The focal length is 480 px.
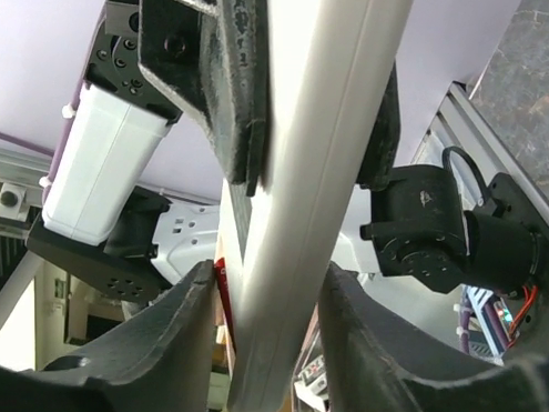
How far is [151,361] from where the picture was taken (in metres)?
0.07

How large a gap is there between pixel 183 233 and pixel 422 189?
203 mm

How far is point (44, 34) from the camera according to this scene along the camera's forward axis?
2.031 feet

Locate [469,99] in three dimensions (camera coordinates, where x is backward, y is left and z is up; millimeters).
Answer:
(-591, -240, 131)

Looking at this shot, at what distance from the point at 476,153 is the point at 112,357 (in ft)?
1.77

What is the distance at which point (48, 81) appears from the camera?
0.66 metres

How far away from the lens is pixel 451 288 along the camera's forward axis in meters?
0.38

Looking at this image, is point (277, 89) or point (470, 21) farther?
point (470, 21)

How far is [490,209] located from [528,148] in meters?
0.07

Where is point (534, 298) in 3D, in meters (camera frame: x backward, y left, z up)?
(-0.384, -0.209, -0.074)

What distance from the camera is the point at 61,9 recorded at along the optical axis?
23.59 inches

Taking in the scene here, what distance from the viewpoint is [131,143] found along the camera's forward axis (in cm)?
31.2

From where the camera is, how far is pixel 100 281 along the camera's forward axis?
1.374 feet

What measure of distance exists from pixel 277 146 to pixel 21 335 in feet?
15.88

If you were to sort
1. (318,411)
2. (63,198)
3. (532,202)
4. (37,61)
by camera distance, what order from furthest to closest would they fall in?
(318,411), (37,61), (532,202), (63,198)

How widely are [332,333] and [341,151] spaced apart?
53 mm

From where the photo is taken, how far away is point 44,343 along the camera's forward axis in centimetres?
435.1

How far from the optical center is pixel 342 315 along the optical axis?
9.8 centimetres

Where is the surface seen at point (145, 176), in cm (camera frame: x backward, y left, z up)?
(-73.4, 19.7, 4.6)

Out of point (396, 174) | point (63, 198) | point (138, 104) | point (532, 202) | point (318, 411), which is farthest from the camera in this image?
point (318, 411)

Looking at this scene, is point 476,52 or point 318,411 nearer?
point 476,52

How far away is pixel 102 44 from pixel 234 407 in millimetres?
200
